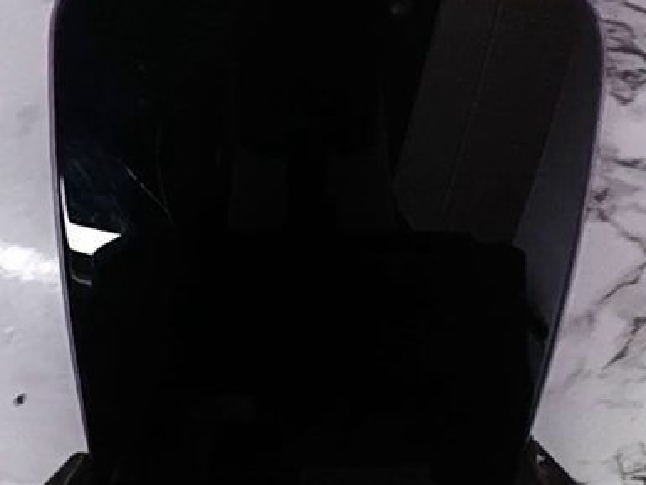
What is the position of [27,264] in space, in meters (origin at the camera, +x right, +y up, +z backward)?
(-0.050, -0.004, -0.089)

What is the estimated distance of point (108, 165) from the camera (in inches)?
3.03

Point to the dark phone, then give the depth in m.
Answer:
(326, 213), 0.080 m

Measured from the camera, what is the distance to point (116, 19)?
0.232ft

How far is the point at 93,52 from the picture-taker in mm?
72

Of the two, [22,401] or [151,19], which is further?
[22,401]

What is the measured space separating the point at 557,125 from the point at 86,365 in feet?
0.265

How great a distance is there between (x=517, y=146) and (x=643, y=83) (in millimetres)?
29

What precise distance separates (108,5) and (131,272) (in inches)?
1.50

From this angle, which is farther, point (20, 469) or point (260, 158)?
point (20, 469)

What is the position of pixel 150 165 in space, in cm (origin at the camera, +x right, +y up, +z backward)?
(-2.4, 1.0, -7.7)

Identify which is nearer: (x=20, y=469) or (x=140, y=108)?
(x=140, y=108)

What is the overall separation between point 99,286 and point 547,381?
7.9 centimetres

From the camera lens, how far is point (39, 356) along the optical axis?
0.094m

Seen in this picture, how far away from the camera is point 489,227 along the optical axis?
8.2 centimetres

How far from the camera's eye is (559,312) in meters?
0.092

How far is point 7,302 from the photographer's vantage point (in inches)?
3.58

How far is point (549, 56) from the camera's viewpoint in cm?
7.5
